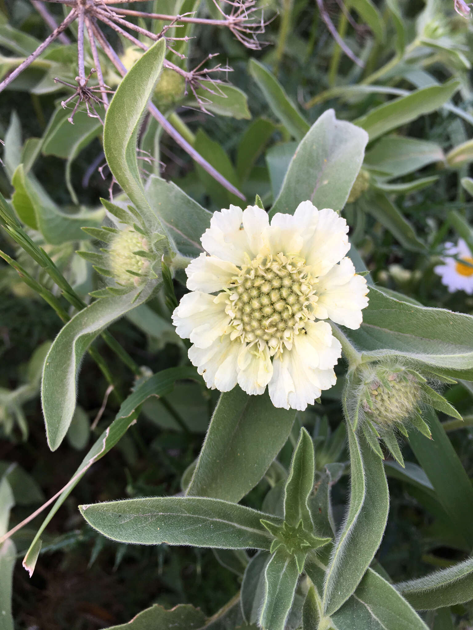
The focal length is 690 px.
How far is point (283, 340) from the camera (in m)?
0.180
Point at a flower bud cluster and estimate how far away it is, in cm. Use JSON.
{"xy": [391, 402], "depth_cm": 17.2}
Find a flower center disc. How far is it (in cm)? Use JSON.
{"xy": [271, 300], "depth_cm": 18.0}
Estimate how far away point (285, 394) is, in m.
0.173
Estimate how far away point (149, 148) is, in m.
0.232
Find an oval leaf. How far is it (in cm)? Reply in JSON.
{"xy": [179, 523], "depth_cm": 17.4}
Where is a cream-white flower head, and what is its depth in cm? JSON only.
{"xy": [271, 303], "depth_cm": 18.0}
